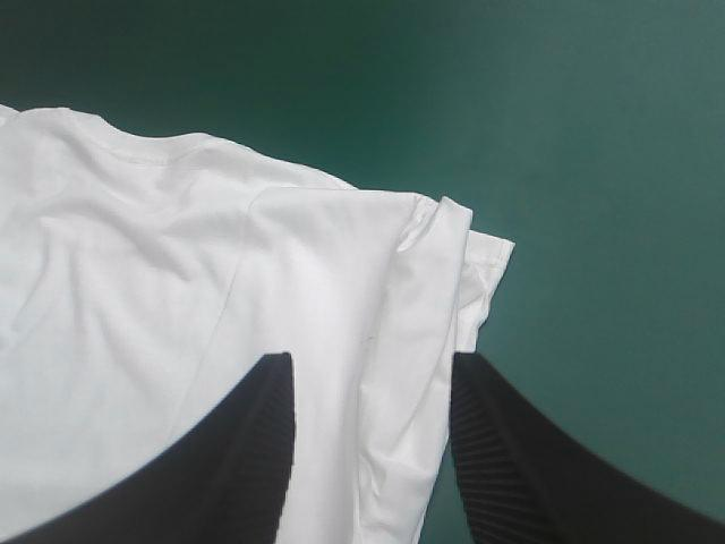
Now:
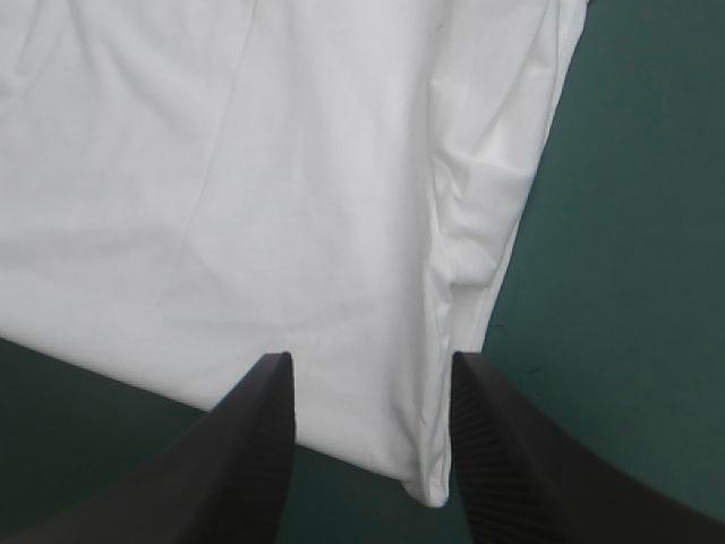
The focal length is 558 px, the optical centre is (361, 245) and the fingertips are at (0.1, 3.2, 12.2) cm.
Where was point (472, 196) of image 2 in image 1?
[388, 493]
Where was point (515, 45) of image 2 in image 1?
[425, 365]
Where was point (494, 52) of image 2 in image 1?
[408, 370]
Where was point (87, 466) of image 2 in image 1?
out of view
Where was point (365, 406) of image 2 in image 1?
out of view
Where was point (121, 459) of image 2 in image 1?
out of view
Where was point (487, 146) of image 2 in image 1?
[401, 448]
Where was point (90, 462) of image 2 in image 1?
out of view
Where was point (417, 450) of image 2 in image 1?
out of view
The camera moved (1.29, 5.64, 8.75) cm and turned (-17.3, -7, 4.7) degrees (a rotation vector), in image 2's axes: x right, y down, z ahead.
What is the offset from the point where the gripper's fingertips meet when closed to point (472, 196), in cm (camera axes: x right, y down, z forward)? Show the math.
In image 1: (388, 493)
Lens distortion: small
With the camera's turn undone = (388, 493) rotated by (17.3, 7, -4.7) degrees = (465, 307)
Shift in y = 307 - 196 = 111 px
Pixels from centre = 307 - 245 = 62 px
Depth = (focal length · move down - pixels from centre · move ahead) / shift = (558 · 5.64 - 62 · 8.75) / 111 = (3147.12 - 542.5) / 111 = 2604.62 / 111 = 23.5 cm
Right of the camera = (x - centre x) · depth / focal length = (472 - 361) · 23.5 / 558 = 4.7 cm
Down from the camera = (y - centre y) · depth / focal length = (196 - 245) · 23.5 / 558 = -2.1 cm
Offset = (right, down, depth) - fingertips = (4.7, -2.1, 23.5) - (0.1, 3.2, 12.2) = (4.6, -5.3, 11.3) cm
Between the fingers? no
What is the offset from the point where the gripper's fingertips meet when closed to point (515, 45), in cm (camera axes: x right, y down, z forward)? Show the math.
In image 1: (425, 365)
Lens distortion: small
With the camera's turn undone = (425, 365) rotated by (17.3, 7, -4.7) degrees = (497, 187)
Shift in y = 187 - 45 = 142 px
Pixels from centre = 187 - 245 = -58 px
Depth = (focal length · move down - pixels from centre · move ahead) / shift = (558 · 5.64 - (-58) · 8.75) / 142 = (3147.12 - (-507.5)) / 142 = 3654.62 / 142 = 25.7 cm
Right of the camera = (x - centre x) · depth / focal length = (515 - 361) · 25.7 / 558 = 7.1 cm
Down from the camera = (y - centre y) · depth / focal length = (45 - 245) · 25.7 / 558 = -9.2 cm
Offset = (right, down, depth) - fingertips = (7.1, -9.2, 25.7) - (0.1, 3.2, 12.2) = (7.0, -12.4, 13.5) cm
Between the fingers? no
